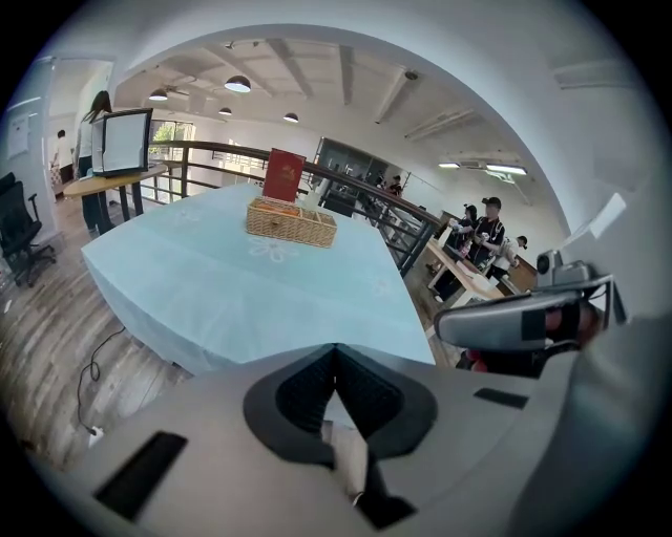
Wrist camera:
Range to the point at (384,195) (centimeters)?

118.3

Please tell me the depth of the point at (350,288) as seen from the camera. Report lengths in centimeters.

43.2

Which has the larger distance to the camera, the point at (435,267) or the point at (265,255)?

point at (435,267)

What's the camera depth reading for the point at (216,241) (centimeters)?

38.2

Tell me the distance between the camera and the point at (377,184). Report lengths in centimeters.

542.2

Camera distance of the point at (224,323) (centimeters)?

23.1

